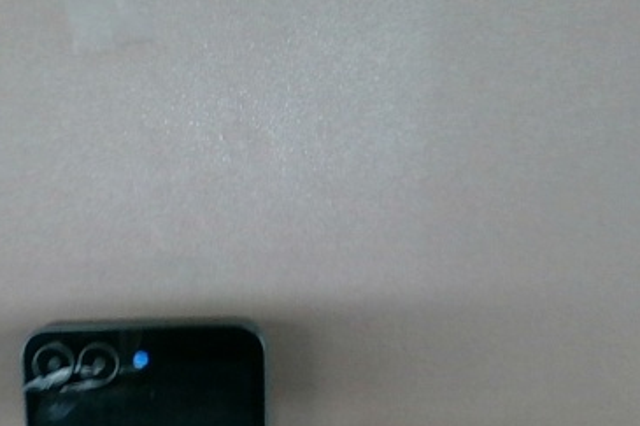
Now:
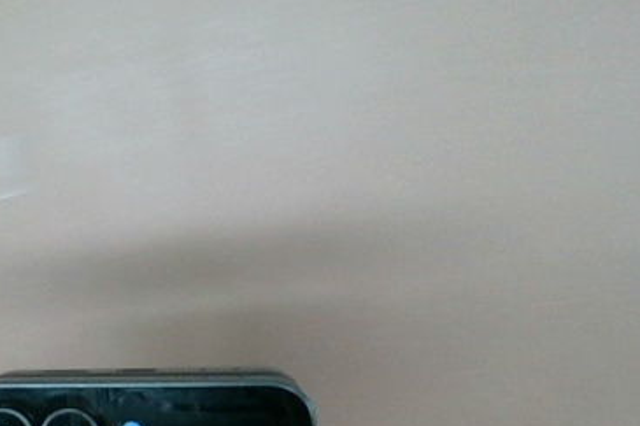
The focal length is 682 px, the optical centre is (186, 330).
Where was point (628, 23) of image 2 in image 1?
out of view
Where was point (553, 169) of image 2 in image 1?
out of view
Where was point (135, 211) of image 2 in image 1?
[335, 94]
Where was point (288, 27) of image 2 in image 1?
out of view
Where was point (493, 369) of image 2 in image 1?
out of view
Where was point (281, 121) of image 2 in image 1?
out of view
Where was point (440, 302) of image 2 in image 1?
out of view
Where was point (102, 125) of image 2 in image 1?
out of view
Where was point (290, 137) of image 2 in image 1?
out of view
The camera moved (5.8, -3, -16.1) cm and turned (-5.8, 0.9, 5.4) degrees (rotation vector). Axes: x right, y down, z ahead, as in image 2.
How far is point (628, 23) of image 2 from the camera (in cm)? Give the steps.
Same point in image 1: out of view, so can't triangulate
Depth: about 32.3 cm
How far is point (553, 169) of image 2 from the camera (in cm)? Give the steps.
Same point in image 1: out of view, so can't triangulate
Depth: about 34.0 cm
